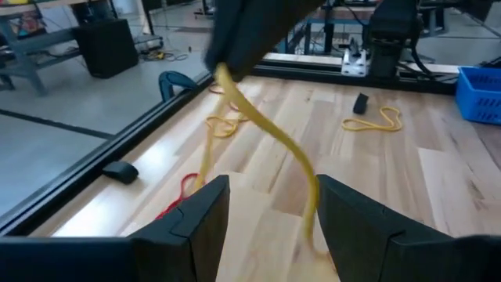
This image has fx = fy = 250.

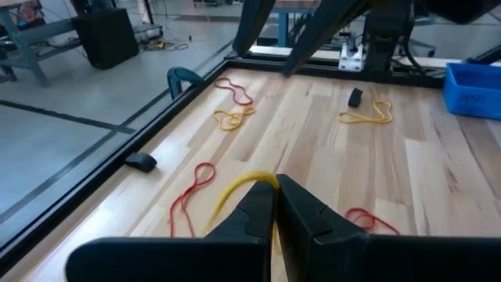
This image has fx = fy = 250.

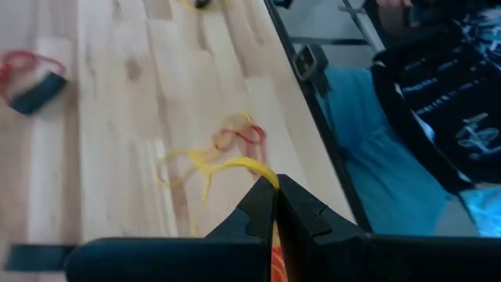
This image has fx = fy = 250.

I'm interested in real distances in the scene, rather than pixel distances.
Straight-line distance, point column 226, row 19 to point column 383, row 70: 41.4 centimetres.
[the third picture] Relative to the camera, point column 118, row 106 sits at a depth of 31.5 centimetres.
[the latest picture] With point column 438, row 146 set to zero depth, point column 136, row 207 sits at -26.3 centimetres.
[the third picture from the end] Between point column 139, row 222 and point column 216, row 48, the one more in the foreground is point column 216, row 48.
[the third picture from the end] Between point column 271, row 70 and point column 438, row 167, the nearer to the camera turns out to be point column 438, row 167.
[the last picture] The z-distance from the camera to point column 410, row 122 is 56.7 centimetres.
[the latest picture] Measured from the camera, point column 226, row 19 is 43.9 centimetres away.
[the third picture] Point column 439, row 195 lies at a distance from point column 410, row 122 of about 17.6 centimetres.
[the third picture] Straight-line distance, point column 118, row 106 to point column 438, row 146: 60.8 centimetres.
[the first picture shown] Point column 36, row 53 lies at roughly 308.0 centimetres from the camera.
